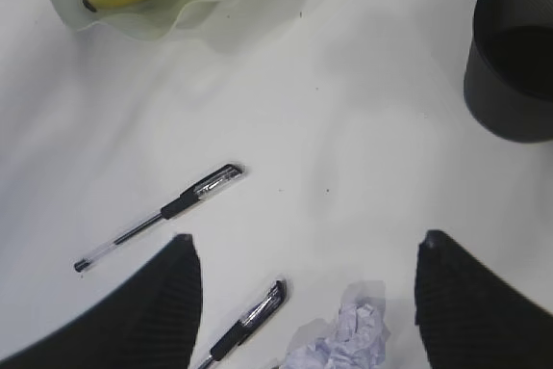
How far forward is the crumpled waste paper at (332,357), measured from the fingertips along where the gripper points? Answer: 3.8 in.
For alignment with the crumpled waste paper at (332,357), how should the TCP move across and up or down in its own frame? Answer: 0.6 in to the right; 5.8 in down.
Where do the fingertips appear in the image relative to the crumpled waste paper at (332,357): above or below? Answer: Above.
